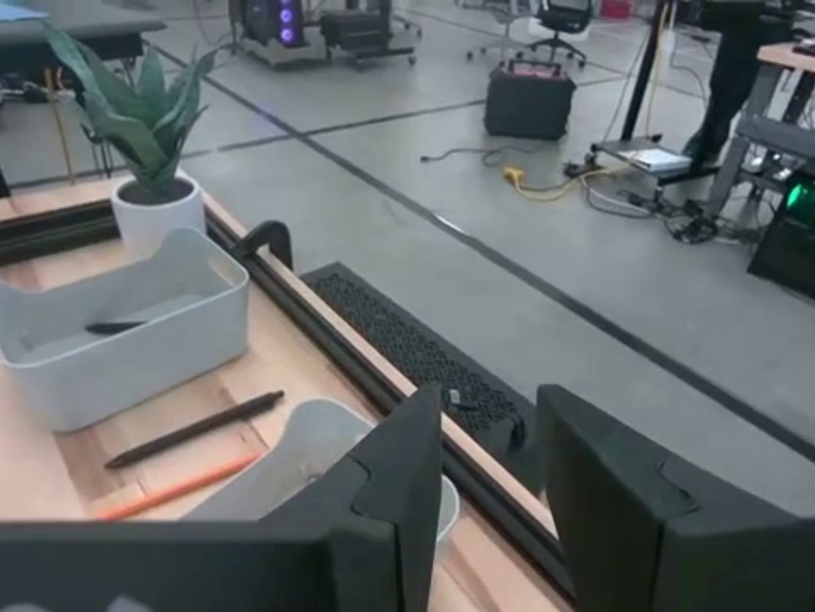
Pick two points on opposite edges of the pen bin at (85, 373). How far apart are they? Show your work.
Real span ≈ 21.5 cm
Edges: (4, 362), (247, 297)
Span in the image = √((247 - 4)² + (362 - 297)²) = 252 px
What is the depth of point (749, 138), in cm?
253.9
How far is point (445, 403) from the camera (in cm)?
85.9
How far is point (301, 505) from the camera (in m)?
0.062
